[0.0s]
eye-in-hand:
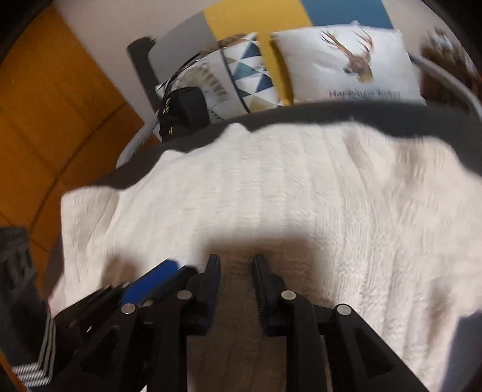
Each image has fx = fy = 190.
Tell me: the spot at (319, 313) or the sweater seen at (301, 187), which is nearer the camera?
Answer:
spot at (319, 313)
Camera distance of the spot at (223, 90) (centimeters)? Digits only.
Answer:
56.8
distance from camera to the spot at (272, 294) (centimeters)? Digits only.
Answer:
8.0
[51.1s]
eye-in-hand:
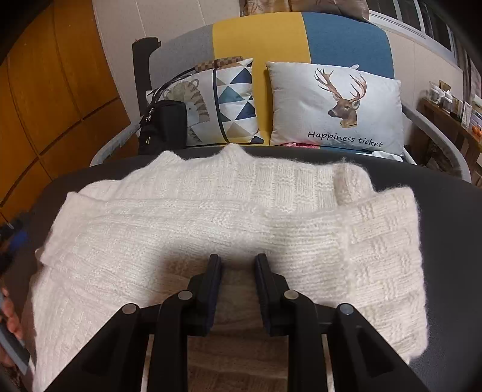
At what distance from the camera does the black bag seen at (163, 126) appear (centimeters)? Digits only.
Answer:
56.1
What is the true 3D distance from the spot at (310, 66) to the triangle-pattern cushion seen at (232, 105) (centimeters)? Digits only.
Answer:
31.6
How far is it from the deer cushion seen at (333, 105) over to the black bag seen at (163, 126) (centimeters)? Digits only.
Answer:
57.3
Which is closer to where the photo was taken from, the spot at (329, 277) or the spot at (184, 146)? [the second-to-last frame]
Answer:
spot at (329, 277)
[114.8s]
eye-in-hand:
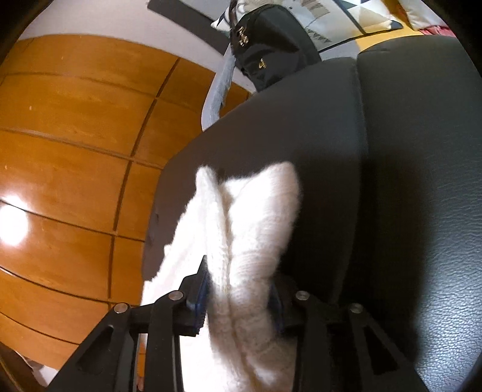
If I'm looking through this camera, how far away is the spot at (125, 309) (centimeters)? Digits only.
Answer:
6.1
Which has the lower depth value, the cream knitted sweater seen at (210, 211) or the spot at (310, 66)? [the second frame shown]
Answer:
cream knitted sweater seen at (210, 211)
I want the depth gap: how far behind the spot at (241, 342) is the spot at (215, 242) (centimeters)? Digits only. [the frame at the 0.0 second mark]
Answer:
5.1
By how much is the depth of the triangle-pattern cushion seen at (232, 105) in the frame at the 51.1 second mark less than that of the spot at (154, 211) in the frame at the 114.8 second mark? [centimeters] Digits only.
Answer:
17.5
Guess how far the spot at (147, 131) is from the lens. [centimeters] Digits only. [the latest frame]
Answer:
82.6
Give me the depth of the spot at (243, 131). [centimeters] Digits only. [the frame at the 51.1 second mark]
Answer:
62.9
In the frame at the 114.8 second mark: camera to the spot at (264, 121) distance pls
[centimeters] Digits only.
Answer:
18.5
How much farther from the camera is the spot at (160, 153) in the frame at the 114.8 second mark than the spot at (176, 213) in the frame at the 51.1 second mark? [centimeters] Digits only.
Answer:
71.7
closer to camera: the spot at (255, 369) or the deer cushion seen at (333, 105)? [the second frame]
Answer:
spot at (255, 369)
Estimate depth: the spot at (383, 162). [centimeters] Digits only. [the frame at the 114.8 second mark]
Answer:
8.0
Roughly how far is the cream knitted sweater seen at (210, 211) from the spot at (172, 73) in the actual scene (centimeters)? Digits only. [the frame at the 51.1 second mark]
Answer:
85.2
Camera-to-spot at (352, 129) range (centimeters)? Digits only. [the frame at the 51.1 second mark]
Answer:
48.0
